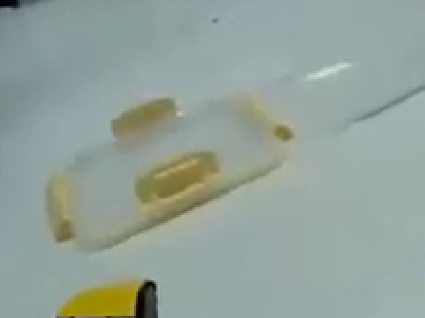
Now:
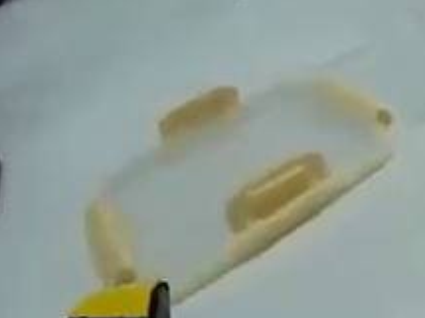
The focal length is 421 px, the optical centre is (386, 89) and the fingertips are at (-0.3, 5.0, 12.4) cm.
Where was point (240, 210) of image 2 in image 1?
[147, 187]
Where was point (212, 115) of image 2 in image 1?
[152, 120]
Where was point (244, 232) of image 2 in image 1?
[150, 204]
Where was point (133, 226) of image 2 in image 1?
[77, 197]
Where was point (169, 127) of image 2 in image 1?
[118, 126]
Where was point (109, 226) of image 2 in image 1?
[60, 197]
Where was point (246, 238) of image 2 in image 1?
[153, 209]
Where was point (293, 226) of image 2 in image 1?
[193, 205]
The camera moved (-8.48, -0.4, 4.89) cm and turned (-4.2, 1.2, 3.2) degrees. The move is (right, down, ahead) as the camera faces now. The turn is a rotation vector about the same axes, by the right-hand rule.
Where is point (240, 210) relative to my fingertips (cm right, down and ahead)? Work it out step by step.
Match in image 1: (147, 187)
Lens distortion: too large to triangulate
Estimated depth ≈ 18.7 cm
Right of the camera ≈ -7.0 cm
Down from the camera ≈ 5.8 cm
Offset = (right, down, depth) - fingertips = (-7.0, 5.8, 18.7) - (-0.3, 5.0, 12.4) = (-6.7, 0.8, 6.3) cm
Between the fingers? no
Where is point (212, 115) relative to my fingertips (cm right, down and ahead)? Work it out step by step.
Match in image 1: (152, 120)
Lens distortion: too large to triangulate
Estimated depth ≈ 26.4 cm
Right of the camera ≈ -11.6 cm
Down from the camera ≈ 1.8 cm
Offset = (right, down, depth) - fingertips = (-11.6, 1.8, 26.4) - (-0.3, 5.0, 12.4) = (-11.3, -3.2, 14.0) cm
Between the fingers? no
